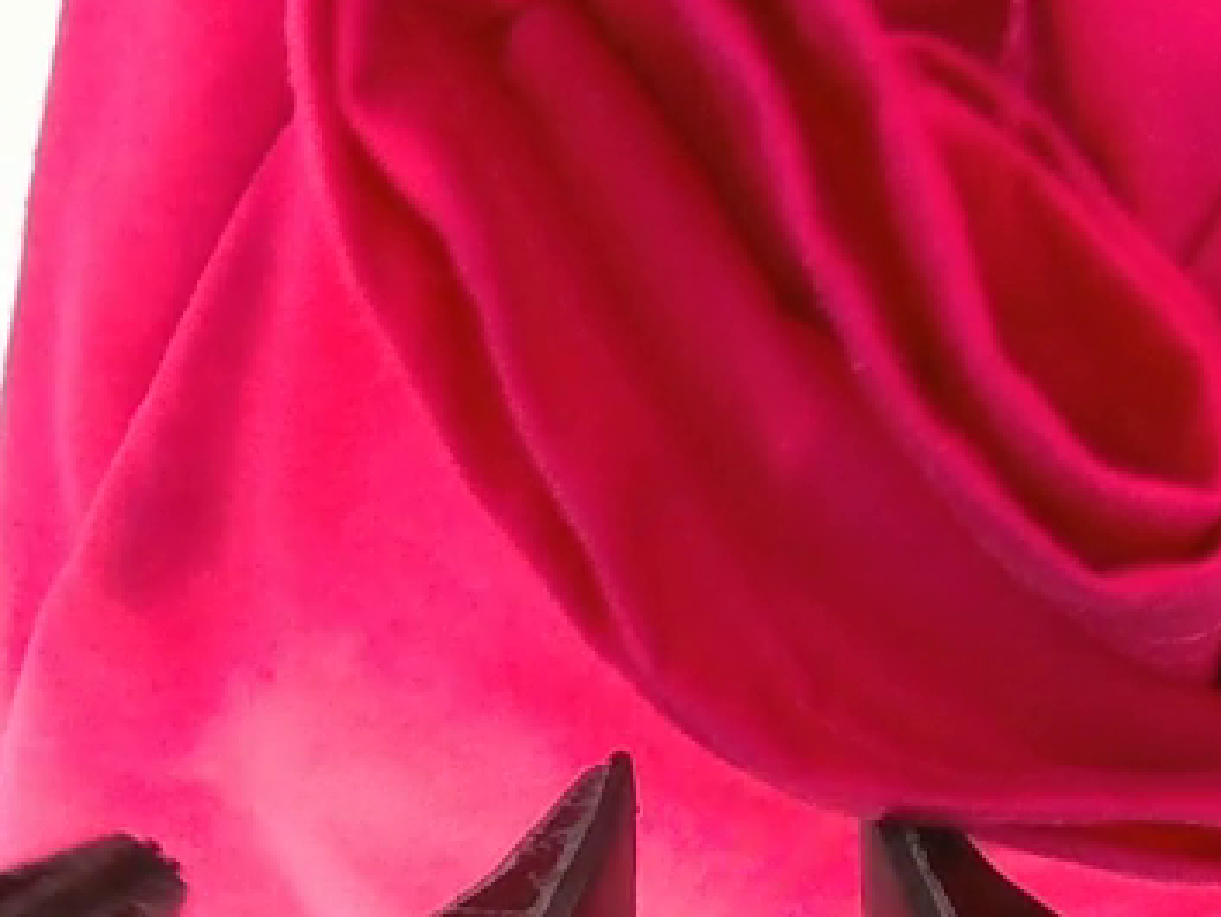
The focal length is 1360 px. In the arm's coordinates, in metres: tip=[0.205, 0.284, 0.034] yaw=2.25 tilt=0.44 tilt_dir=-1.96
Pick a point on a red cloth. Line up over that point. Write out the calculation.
Red cloth: pixel (1139, 323)
Going straight down, the gripper lands at: (766, 752)
Offset right in the image ≈ 0.034 m
Offset up in the image ≈ 0.060 m
Image right, in the arm's axes = (cos(yaw), sin(yaw)) = (cos(2.25), sin(2.25)) = (-0.628, 0.778)
Image up, in the arm's axes = (-sin(yaw), cos(yaw)) = (-0.778, -0.628)
Move = offset right * image right + offset up * image up = 0.034 * (-0.628, 0.778) + 0.060 * (-0.778, -0.628) = (-0.068, -0.011) m
Target = tip + move = (0.205, 0.284) + (-0.068, -0.011) = (0.137, 0.273) m
Length of the move = sqrt((-0.068)^2 + (-0.011)^2) = 0.069 m
Lined up already (within 0.02 m)? 0.069 >= 0.02, so no
